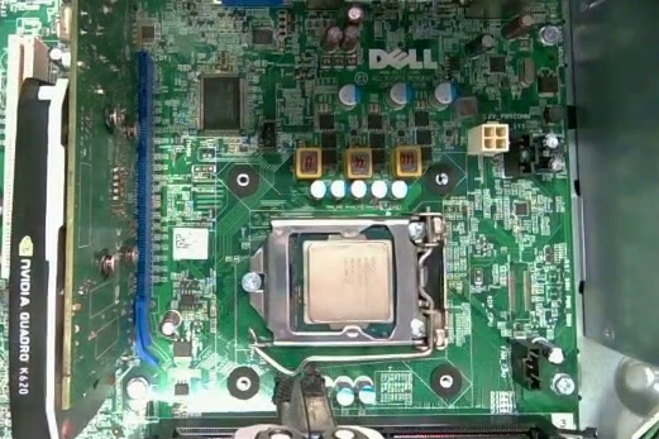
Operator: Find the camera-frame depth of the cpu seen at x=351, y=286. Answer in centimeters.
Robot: 18.1 cm.
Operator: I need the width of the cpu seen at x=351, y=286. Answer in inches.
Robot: 1.2 in.
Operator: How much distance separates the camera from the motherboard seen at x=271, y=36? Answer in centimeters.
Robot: 19.1 cm.
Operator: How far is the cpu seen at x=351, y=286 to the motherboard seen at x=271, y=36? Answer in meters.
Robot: 0.098 m.
